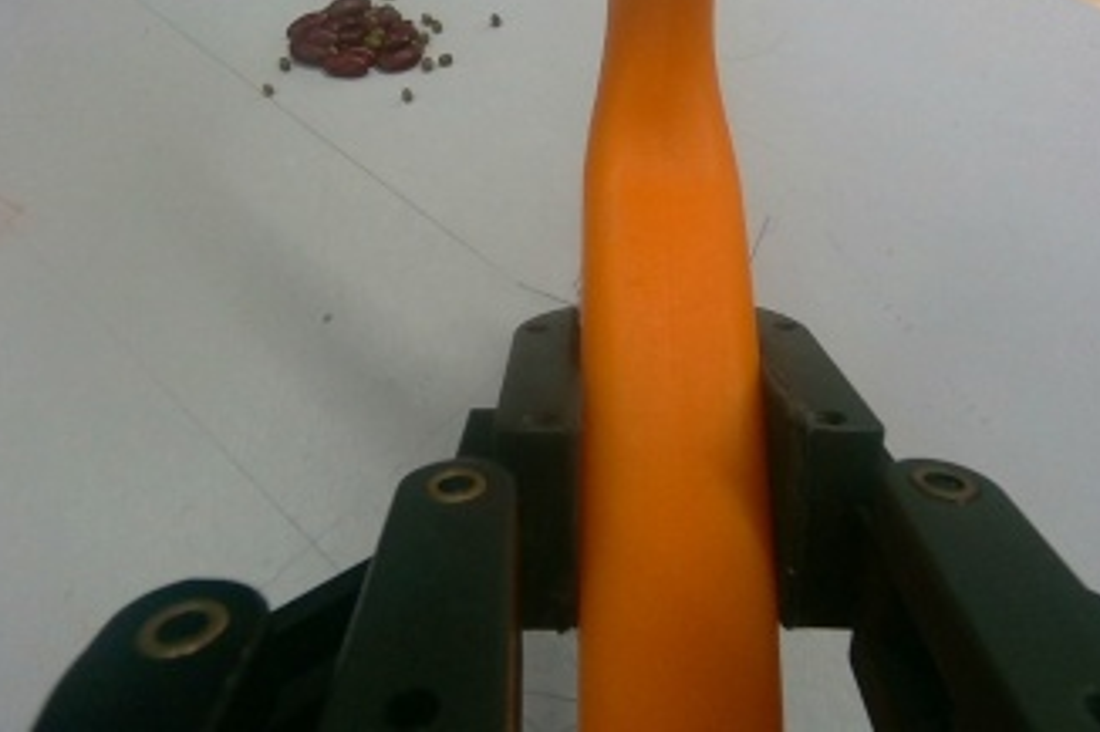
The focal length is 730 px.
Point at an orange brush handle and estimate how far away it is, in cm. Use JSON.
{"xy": [676, 551], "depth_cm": 7.9}
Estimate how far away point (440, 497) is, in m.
0.07
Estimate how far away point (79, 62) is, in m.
0.27
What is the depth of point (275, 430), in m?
0.20
